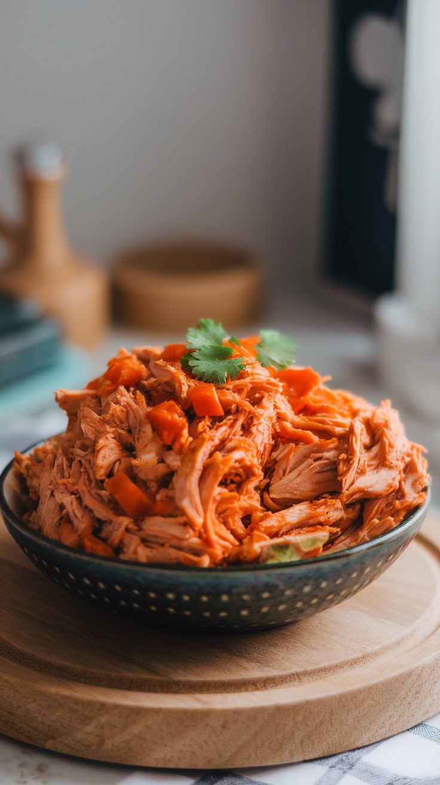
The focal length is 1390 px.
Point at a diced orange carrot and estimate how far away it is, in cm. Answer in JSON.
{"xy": [118, 375], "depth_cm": 59.9}
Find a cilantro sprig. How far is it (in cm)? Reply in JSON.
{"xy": [220, 355], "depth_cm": 59.2}
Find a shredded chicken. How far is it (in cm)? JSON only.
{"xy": [219, 466], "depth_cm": 54.6}
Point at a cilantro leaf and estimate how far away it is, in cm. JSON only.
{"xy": [215, 364], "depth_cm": 58.6}
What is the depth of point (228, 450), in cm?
56.1
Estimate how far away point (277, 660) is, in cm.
56.9
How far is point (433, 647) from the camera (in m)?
0.58
